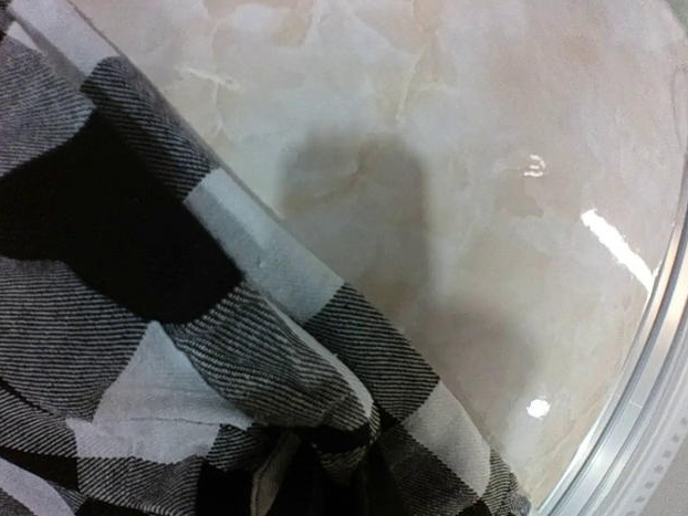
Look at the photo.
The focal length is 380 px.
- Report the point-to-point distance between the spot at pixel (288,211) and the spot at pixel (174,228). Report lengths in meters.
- ~0.027 m.
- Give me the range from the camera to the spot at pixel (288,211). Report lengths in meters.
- ~0.089 m.
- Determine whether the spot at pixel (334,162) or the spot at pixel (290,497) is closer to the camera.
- The spot at pixel (290,497).
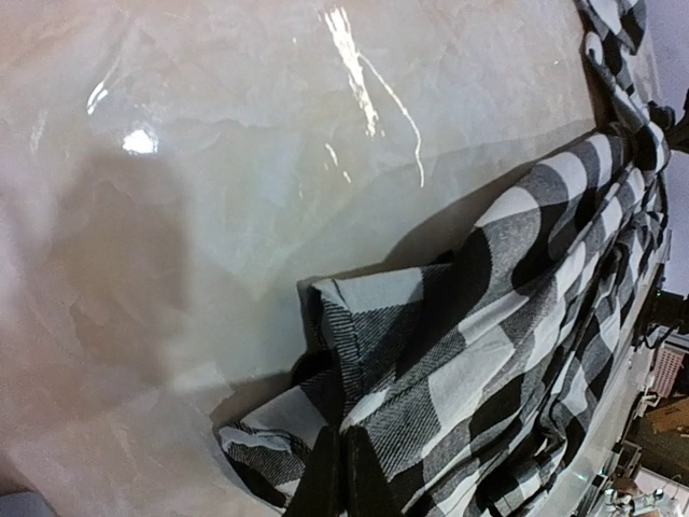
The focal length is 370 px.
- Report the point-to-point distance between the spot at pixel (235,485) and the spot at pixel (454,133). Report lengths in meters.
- ~0.179 m.
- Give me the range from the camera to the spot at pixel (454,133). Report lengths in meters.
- ~0.155 m.
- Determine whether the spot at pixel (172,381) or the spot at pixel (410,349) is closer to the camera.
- The spot at pixel (172,381).
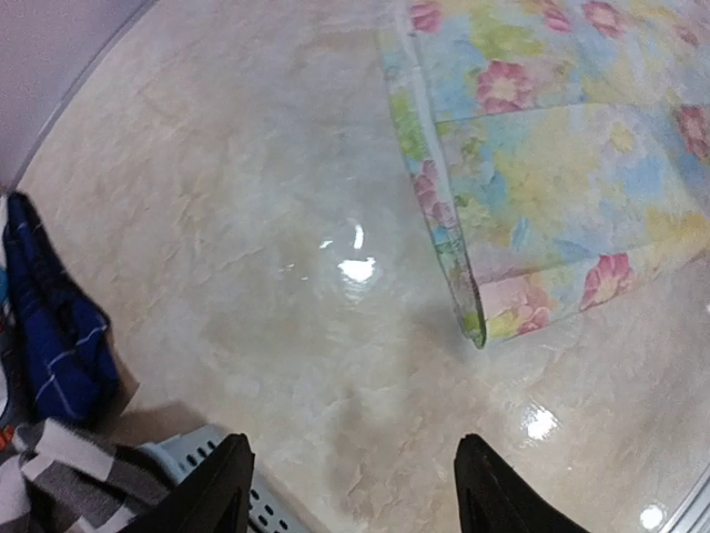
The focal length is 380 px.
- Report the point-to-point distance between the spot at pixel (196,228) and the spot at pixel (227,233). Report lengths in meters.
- ~0.027 m.
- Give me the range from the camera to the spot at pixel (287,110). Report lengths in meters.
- ~0.265 m.
